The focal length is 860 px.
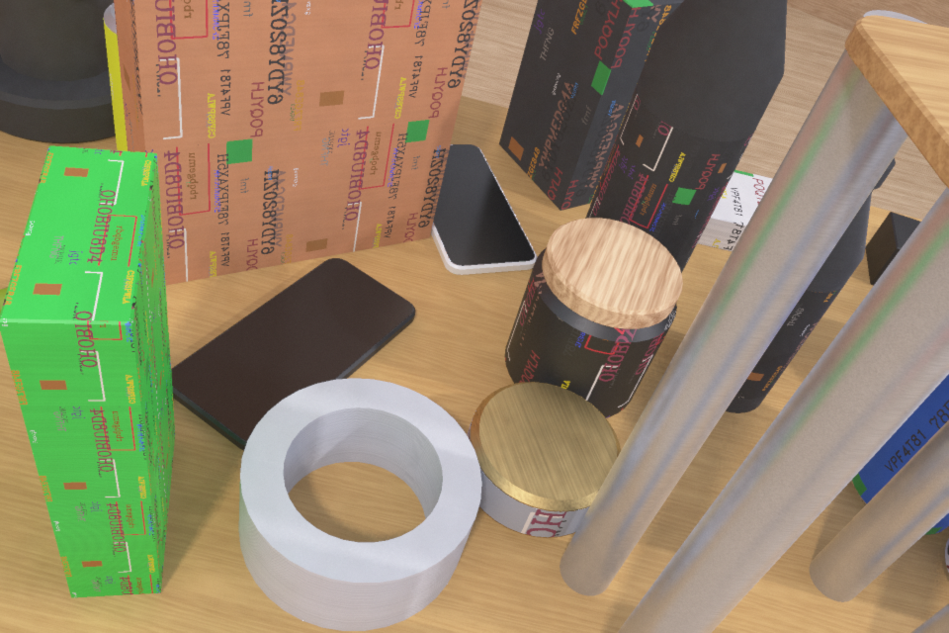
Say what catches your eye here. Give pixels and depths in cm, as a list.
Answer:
- can (541, 457): 45.3 cm
- jar (595, 312): 45.8 cm

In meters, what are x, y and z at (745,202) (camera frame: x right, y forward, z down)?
(0.215, 0.679, -0.091)

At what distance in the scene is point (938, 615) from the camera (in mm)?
387

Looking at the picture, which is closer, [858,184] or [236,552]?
[858,184]

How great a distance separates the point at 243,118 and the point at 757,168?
236.6cm

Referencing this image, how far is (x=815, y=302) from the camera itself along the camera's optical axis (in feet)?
1.585

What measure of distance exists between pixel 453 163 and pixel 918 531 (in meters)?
0.409

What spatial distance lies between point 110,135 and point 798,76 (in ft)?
9.739

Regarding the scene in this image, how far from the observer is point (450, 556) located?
1.287 feet

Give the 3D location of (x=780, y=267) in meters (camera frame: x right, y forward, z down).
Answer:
(0.100, 0.281, -0.016)

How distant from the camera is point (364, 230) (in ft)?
1.887

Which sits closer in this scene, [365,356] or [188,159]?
[188,159]

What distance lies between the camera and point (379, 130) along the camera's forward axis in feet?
1.703

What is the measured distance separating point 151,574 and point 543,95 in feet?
1.425

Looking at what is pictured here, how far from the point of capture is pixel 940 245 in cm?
20.1

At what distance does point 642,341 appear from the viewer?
47.0 centimetres

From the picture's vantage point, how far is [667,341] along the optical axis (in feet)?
1.930
